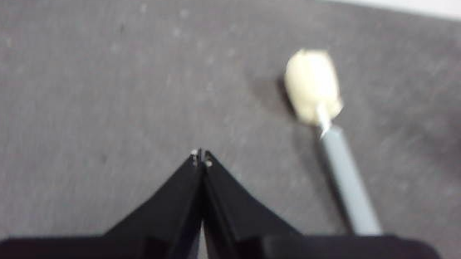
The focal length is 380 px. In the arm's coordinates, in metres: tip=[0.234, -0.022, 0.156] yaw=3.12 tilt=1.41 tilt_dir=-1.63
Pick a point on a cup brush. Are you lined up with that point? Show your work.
Cup brush: pixel (310, 78)
Going straight down, the gripper lands: below the image
Error right in the image ≈ 0.144 m
Error up in the image ≈ 0.283 m
Image right, in the arm's axes = (cos(yaw), sin(yaw)) = (cos(3.12), sin(3.12)) = (-1.000, 0.022)
Image up, in the arm's axes = (-sin(yaw), cos(yaw)) = (-0.022, -1.000)
Move = error right × image right + error up × image up = 0.144 × (-1.000, 0.022) + 0.283 × (-0.022, -1.000) = (-0.150, -0.280) m
Target = tip + move = (0.234, -0.022) + (-0.150, -0.280) = (0.084, -0.302) m
Length of the move = √((-0.150)² + (-0.280)²) = 0.318 m
Lined up (within 0.02 m)? 0.318 ≥ 0.02, so no
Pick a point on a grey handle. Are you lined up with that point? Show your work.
Grey handle: pixel (360, 212)
Going straight down, the gripper lands: below the image
Error right in the image ≈ 0.154 m
Error up in the image ≈ 0.121 m
Image right, in the arm's axes = (cos(yaw), sin(yaw)) = (cos(3.12), sin(3.12)) = (-1.000, 0.022)
Image up, in the arm's axes = (-sin(yaw), cos(yaw)) = (-0.022, -1.000)
Move = error right × image right + error up × image up = 0.154 × (-1.000, 0.022) + 0.121 × (-0.022, -1.000) = (-0.157, -0.118) m
Target = tip + move = (0.234, -0.022) + (-0.157, -0.118) = (0.077, -0.140) m
Length of the move = √((-0.157)² + (-0.118)²) = 0.196 m
Lined up (within 0.02 m)? 0.196 ≥ 0.02, so no
